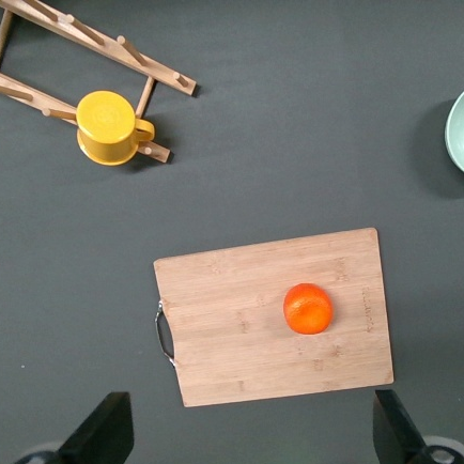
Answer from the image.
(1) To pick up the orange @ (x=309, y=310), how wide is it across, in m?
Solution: I'd estimate 0.067 m.
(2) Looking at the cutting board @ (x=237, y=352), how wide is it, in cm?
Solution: It's about 32.6 cm across.
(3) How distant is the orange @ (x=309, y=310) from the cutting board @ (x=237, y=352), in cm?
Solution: 15.1 cm
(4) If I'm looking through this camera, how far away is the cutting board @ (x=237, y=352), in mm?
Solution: That's 637 mm.
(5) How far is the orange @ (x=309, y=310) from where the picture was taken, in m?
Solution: Depth: 0.555 m.
